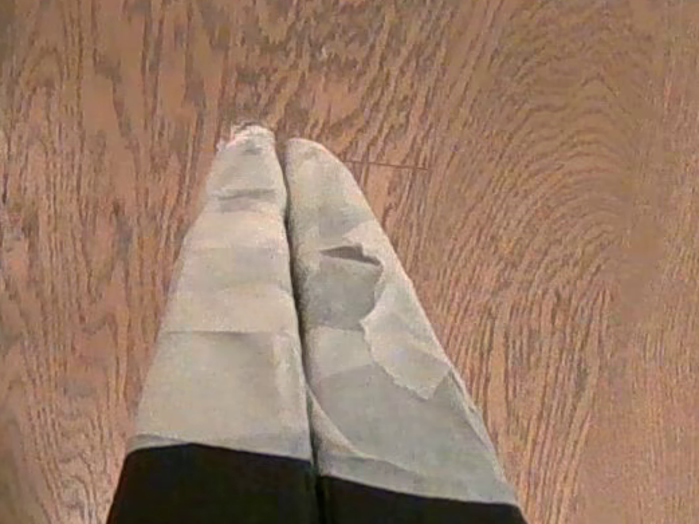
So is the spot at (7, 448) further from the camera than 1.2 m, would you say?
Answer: No.
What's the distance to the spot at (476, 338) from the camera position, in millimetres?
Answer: 609 mm.
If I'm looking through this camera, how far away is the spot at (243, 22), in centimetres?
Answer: 52.9 cm.
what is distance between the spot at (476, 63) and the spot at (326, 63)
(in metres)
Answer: 0.098 m.
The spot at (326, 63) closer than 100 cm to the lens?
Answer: Yes.
